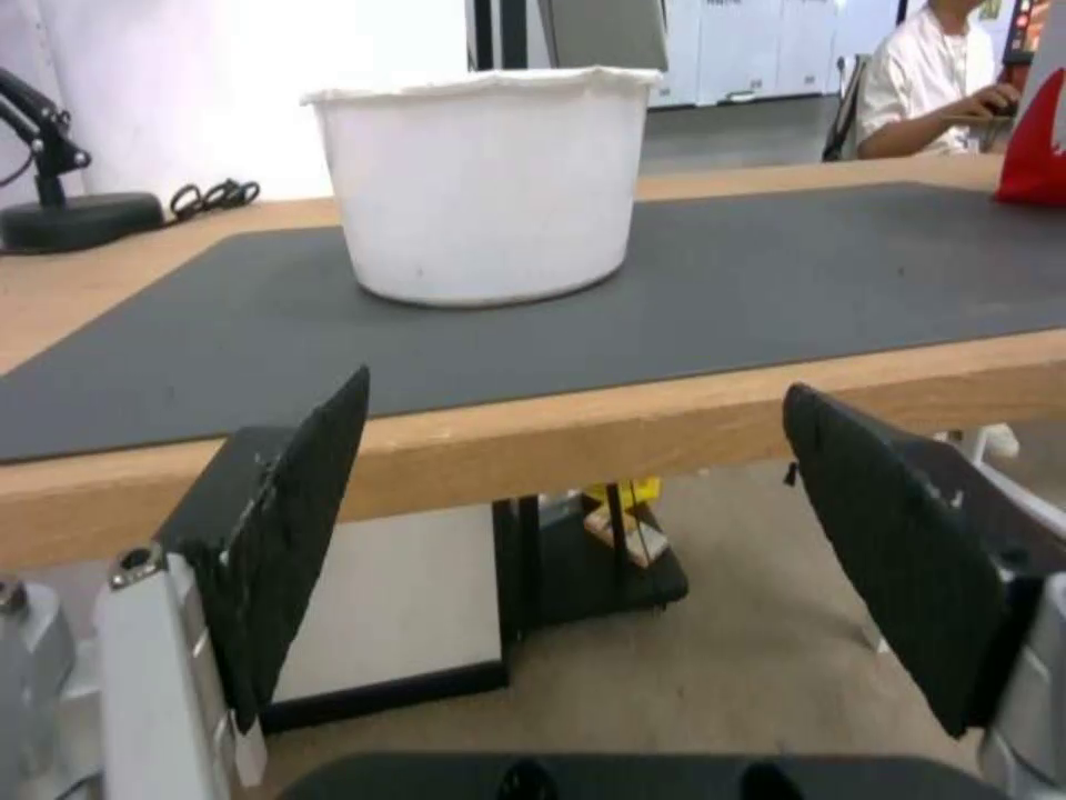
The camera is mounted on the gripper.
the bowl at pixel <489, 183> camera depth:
29.2 centimeters
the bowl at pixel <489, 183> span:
19.2 centimeters
